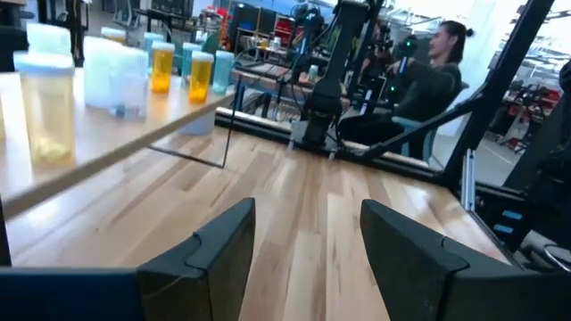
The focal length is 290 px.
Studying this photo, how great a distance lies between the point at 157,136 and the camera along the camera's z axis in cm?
26.9

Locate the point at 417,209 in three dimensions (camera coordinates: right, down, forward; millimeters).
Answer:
(267, 95, 589)

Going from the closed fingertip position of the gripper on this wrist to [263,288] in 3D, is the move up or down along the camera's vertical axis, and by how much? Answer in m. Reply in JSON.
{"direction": "down", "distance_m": 0.118}

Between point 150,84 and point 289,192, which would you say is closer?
point 150,84

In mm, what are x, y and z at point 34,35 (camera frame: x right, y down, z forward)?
(-229, -116, 259)

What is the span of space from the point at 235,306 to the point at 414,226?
0.06m

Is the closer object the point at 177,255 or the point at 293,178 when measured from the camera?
the point at 177,255

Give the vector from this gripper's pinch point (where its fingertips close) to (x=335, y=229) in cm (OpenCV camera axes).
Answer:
(6.6, 8.5, 34.1)

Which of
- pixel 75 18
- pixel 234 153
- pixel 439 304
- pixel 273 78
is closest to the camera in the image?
pixel 439 304

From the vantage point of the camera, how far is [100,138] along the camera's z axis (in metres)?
0.22

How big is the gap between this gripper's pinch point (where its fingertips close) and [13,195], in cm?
15.3

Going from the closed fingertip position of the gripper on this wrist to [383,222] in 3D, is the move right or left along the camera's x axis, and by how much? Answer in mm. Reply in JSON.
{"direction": "right", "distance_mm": 19}

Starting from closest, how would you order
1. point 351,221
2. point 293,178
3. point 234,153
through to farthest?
1. point 351,221
2. point 293,178
3. point 234,153

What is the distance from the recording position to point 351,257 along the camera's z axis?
0.40 m

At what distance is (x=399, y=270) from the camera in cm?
7.8

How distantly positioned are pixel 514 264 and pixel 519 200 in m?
0.32

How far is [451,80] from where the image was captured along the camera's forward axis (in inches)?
77.53

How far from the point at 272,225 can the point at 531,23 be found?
0.66 metres

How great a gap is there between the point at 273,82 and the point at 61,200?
149.9cm

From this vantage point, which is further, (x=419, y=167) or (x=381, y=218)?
(x=419, y=167)

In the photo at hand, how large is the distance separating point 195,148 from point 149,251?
0.31 meters

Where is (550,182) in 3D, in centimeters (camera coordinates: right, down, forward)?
(66.5, 4.9, 72.0)

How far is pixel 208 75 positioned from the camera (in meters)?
0.38

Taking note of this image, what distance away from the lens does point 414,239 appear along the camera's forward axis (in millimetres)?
72

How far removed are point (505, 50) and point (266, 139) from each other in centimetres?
57.1

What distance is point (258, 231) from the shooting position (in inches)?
15.81

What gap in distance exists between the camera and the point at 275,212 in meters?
0.46
